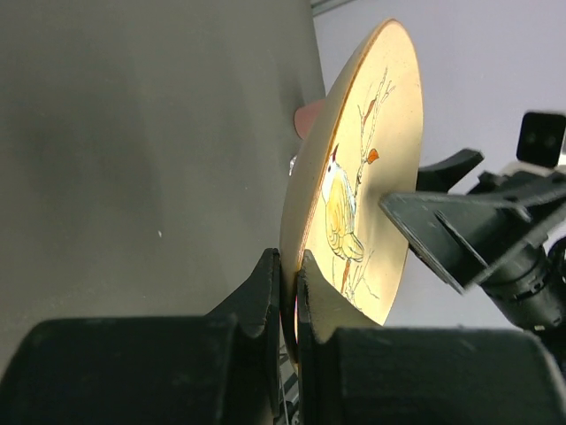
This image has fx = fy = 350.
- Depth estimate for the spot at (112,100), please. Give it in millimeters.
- Roughly 351 mm
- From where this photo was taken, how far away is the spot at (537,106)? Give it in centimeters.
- Roughly 61.5 cm
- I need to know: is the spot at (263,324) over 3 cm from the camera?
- Yes
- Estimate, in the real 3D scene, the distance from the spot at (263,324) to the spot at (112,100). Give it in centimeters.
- Roughly 35.8 cm
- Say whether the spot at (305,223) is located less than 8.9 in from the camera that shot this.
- Yes
